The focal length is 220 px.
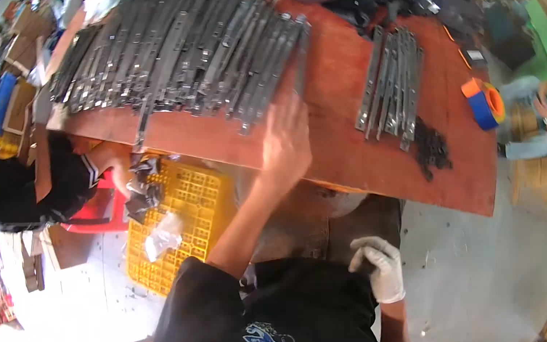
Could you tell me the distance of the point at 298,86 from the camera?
43.2 centimetres

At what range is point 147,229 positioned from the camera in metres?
0.836

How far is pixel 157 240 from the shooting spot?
2.460 feet

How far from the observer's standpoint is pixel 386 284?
308mm

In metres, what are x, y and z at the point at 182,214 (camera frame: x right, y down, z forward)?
(-0.358, 0.167, 0.812)

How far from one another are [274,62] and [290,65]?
1.32 inches

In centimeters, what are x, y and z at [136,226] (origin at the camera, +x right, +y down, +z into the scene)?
(-59.7, 22.9, 81.3)

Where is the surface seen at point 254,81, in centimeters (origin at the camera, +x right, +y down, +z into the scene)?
(-4.0, -18.4, 43.4)

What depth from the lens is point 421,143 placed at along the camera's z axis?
1.333 ft

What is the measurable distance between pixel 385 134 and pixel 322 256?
0.313 metres

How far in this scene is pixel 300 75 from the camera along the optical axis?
0.433m

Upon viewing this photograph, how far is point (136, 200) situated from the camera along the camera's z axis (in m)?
0.774

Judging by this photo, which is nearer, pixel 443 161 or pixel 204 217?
pixel 443 161

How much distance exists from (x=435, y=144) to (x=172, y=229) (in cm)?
91.7

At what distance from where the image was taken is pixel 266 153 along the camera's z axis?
1.306 feet

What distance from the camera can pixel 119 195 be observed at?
996 mm

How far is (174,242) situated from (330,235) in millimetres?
582

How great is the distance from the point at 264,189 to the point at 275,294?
23.7 cm

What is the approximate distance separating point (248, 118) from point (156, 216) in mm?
656

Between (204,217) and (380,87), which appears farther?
(204,217)

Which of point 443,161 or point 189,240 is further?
point 189,240
